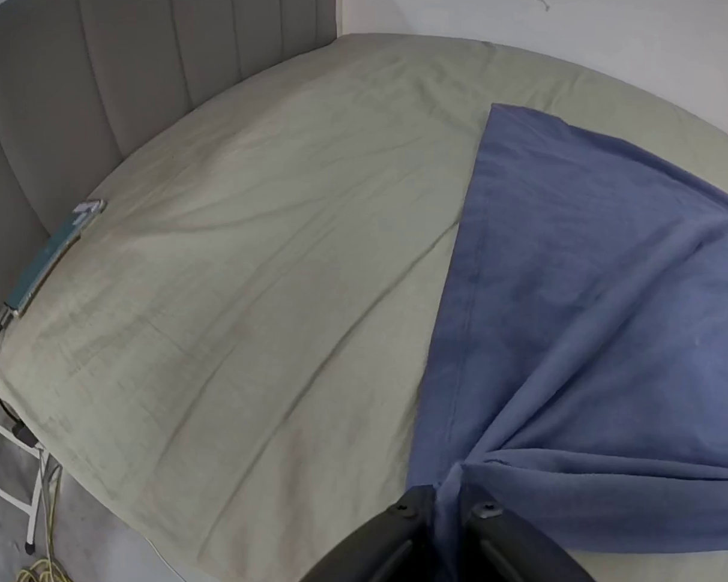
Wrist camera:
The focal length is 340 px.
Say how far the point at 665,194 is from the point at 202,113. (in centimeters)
About 67.2 cm.
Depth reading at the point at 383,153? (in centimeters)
About 32.2 cm.
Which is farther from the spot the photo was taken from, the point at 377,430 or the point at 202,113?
The point at 202,113.
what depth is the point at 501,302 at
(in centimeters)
About 19.1 cm.
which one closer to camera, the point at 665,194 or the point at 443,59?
The point at 665,194.
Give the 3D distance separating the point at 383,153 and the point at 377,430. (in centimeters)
About 26.3 cm.
